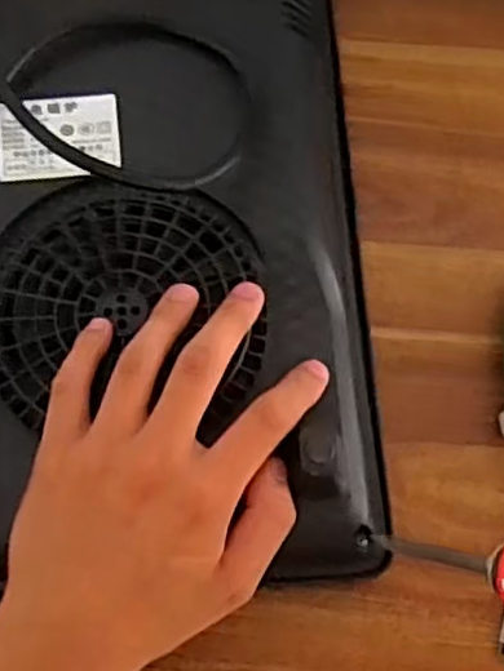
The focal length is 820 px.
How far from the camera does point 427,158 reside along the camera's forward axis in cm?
44.7

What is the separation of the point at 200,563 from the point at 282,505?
0.041m

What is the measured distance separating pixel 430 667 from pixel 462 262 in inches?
7.89

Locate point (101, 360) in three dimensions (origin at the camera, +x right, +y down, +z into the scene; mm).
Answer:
(-62, 12, 335)

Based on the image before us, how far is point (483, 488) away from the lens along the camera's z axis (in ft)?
1.254

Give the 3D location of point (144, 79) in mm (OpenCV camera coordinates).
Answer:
(-51, -116, 397)

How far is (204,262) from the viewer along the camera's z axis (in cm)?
36.4

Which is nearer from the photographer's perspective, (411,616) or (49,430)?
(49,430)

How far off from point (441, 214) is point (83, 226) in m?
0.185

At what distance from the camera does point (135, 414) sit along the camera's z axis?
0.317 meters

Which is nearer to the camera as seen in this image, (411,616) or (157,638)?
(157,638)

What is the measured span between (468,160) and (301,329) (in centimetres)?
14.7

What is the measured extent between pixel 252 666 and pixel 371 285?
19.5 cm

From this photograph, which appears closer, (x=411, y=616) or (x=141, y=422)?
(x=141, y=422)

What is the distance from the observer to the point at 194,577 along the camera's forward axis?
30.4 cm

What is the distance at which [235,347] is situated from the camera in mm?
338

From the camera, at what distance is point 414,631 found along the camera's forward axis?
35.8 cm

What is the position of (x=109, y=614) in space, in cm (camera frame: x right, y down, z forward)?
(-5.3, 10.4, 29.0)

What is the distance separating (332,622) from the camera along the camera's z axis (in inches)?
14.01

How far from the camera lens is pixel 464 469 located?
1.272 feet

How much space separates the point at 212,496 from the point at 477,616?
0.144m
